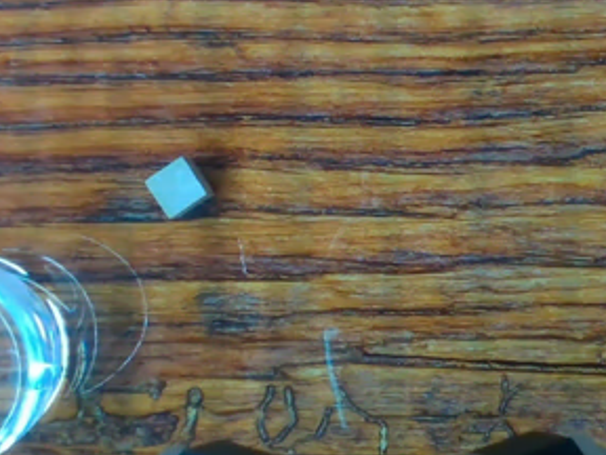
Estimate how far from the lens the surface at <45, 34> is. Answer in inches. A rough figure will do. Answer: 17 in
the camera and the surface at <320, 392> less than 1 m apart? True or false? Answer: true
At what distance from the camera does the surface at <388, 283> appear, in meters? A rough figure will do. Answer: 0.42 m
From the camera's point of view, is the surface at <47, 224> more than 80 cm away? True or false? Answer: false
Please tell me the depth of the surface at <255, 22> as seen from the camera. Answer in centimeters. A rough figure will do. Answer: 42 cm
